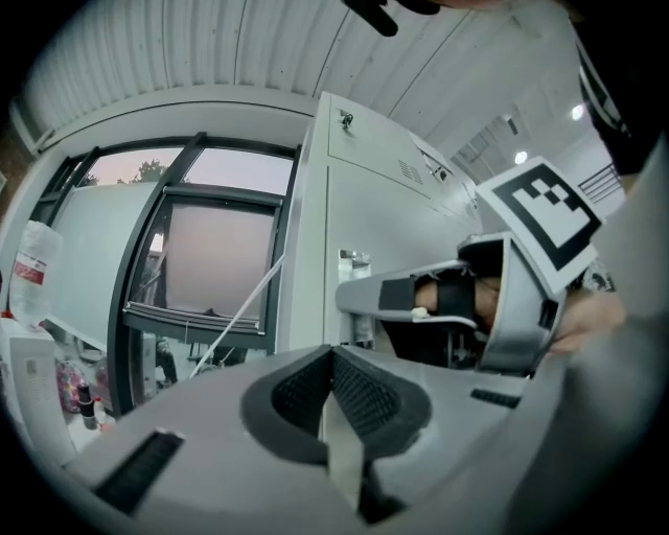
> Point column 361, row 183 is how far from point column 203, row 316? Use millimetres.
917 millimetres
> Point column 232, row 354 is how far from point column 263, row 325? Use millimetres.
600 millimetres
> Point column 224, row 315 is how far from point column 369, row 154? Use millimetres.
1019 millimetres
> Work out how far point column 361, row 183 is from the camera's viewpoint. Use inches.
9.2 inches
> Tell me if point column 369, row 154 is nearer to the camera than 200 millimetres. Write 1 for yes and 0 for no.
0
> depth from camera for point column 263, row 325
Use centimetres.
73.2 centimetres
